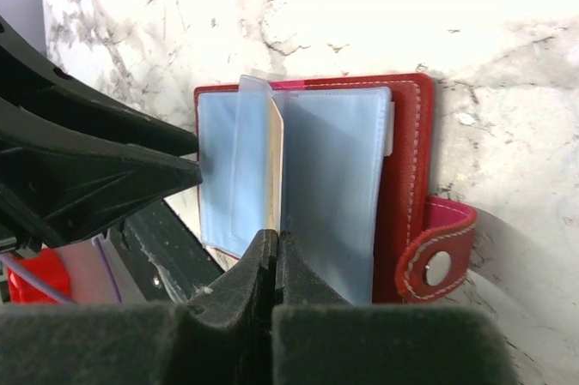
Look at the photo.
the card holder @ <337, 119> left/right from fingers ... right: 22 millimeters
forward gap from fingertips along the gripper's axis to the card holder @ <337, 119> ... 31 millimeters
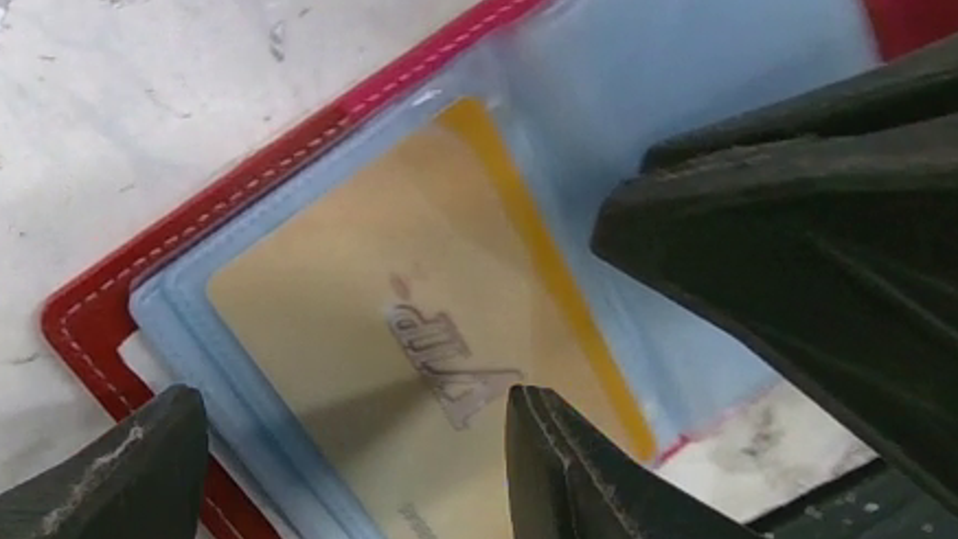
the gold card left/right from fingers ... right: 6 millimeters
forward gap from fingertips along the gripper's axis to the gold card ... 20 millimeters
